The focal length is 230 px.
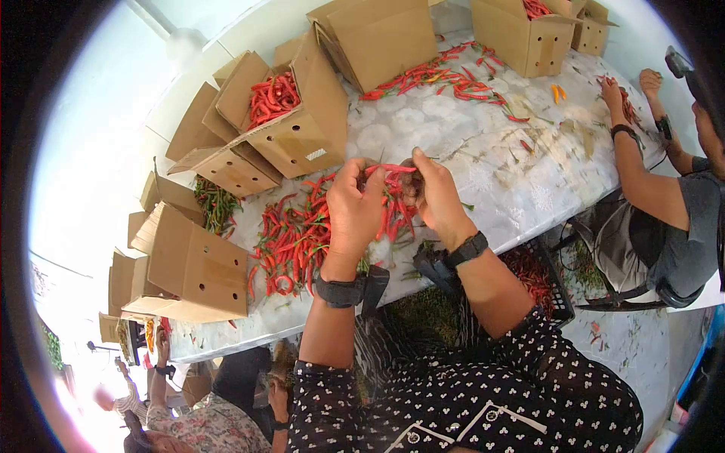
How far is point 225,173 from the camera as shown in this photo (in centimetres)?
41.0

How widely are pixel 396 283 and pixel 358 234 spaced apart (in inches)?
5.61

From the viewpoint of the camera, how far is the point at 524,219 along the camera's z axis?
13.26 inches

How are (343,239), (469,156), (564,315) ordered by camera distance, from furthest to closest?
(564,315)
(469,156)
(343,239)

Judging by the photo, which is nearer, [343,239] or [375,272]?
[343,239]

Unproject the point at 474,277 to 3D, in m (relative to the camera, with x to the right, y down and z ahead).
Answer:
(0.126, 0.052, 0.299)

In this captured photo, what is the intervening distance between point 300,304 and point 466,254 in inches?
11.82

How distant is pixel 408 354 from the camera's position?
491 millimetres

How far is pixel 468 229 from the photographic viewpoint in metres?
0.296

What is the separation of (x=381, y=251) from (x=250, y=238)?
1.056 ft

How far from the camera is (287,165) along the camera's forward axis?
17.63 inches

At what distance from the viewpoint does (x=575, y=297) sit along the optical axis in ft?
2.712

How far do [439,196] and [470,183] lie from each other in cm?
12.7

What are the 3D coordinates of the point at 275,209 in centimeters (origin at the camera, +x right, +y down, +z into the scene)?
(-23.6, -6.7, 46.8)

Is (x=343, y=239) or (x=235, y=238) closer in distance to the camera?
(x=343, y=239)

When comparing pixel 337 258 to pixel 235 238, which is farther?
pixel 235 238

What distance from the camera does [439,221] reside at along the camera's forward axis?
30.6 cm

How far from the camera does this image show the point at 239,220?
513 millimetres

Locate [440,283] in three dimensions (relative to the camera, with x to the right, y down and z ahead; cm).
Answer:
(8.3, 6.3, 32.5)

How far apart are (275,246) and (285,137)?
0.221m

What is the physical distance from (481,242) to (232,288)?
466mm

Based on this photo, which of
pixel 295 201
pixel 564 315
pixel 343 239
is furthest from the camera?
pixel 564 315

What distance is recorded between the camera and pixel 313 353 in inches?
10.80
